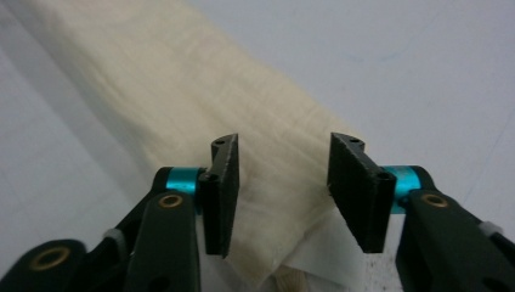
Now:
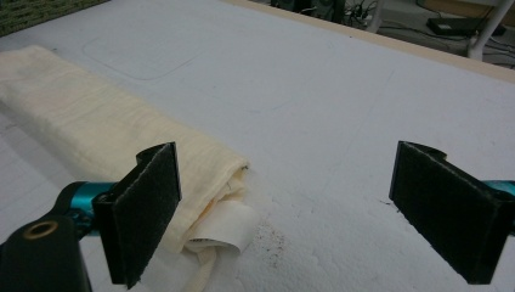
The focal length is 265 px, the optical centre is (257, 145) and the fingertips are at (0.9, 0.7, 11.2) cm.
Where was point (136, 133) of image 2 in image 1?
[195, 70]
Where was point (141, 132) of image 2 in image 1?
[202, 69]
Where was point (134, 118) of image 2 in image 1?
[190, 43]
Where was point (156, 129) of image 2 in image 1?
[223, 68]
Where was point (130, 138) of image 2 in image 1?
[185, 76]
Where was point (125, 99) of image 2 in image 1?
[177, 8]
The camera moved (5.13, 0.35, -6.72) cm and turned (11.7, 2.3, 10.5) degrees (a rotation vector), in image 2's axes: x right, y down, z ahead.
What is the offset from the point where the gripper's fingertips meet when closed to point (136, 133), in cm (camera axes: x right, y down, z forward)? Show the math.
Match in image 1: (195, 70)
Lens distortion: small
Corrected for the turn = (195, 70) rotated by (-11.7, -2.3, -10.5) degrees = (178, 138)
Shift in x = 178 - 136 = 42 px
Pixels from centre = 178 - 257 = -79 px
Depth = (focal length × move right - pixels from centre × move ahead) / shift = (265 × 5.13 - (-79) × (-6.72)) / 42 = (1359.45 - 530.88) / 42 = 828.57 / 42 = 19.7 cm
Right of the camera = (x - centre x) × depth / focal length = (136 - 257) × 19.7 / 265 = -9.0 cm
Down from the camera = (y - centre y) × depth / focal length = (133 - 145) × 19.7 / 265 = -0.9 cm
Offset = (right, down, depth) - fingertips = (-9.0, -0.9, 19.7) - (0.9, 0.7, 11.2) = (-9.9, -1.6, 8.5) cm
Would closing now pinch that exact spot? no
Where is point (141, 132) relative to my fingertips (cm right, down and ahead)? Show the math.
Match in image 1: (202, 69)
Lens distortion: small
Corrected for the turn = (202, 69) rotated by (-11.7, -2.3, -10.5) degrees = (185, 136)
Shift in x = 185 - 141 = 44 px
Pixels from centre = 185 - 257 = -72 px
Depth = (focal length × move right - pixels from centre × move ahead) / shift = (265 × 5.13 - (-72) × (-6.72)) / 44 = (1359.45 - 483.84) / 44 = 875.61 / 44 = 19.9 cm
Right of the camera = (x - centre x) × depth / focal length = (141 - 257) × 19.9 / 265 = -8.7 cm
Down from the camera = (y - centre y) × depth / focal length = (132 - 145) × 19.9 / 265 = -1.0 cm
Offset = (right, down, depth) - fingertips = (-8.7, -1.0, 19.9) - (0.9, 0.7, 11.2) = (-9.6, -1.7, 8.7) cm
Would closing now pinch that exact spot? no
